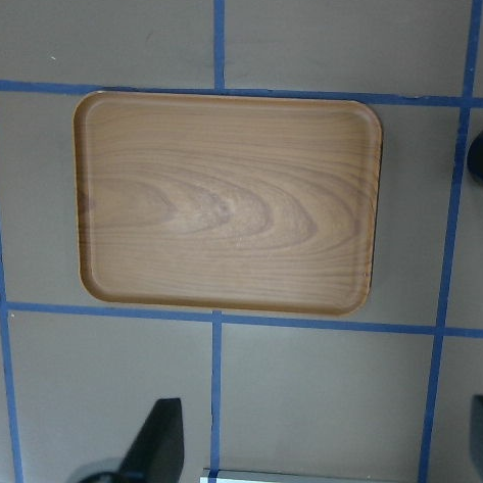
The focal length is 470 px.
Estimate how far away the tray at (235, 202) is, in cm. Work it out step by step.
Physical span: about 31.3 cm
Edges: (76, 197), (375, 209)
Span in the image = sqrt((375 - 76)^2 + (209 - 197)^2) = 299 px
Depth = focal length * physical span / span in the image = 470 * 31.3 / 299 = 49.2 cm
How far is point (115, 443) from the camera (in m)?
0.562
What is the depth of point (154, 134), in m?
0.481
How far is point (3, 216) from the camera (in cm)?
50.8
